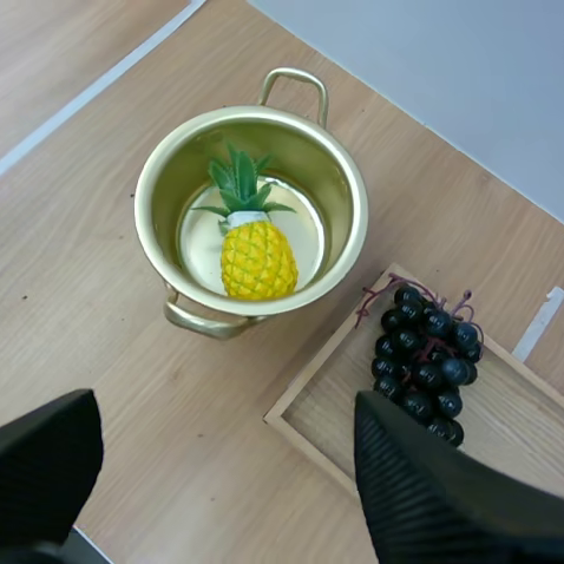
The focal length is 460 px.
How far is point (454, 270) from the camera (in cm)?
39.5
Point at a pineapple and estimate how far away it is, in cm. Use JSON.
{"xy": [258, 268], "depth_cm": 32.5}
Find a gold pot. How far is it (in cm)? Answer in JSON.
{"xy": [314, 174], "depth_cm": 37.3}
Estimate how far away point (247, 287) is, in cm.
32.4
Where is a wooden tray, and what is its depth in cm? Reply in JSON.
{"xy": [524, 430], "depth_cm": 34.9}
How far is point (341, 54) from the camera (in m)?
0.447
